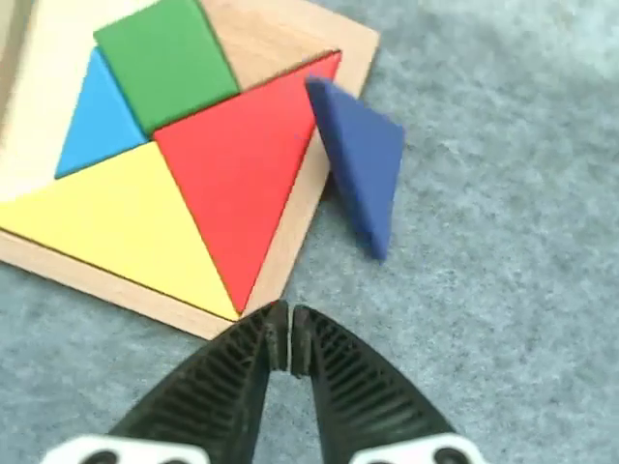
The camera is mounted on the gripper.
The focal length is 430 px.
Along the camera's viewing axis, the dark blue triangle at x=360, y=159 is 0.128 meters out.
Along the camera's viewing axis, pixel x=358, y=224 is 0.147 meters out.
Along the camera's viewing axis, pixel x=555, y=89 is 0.151 meters out.
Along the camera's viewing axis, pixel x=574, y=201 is 0.158 meters out.
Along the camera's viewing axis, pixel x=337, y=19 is 0.139 meters out.
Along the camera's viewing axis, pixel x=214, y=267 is 0.151 meters out.
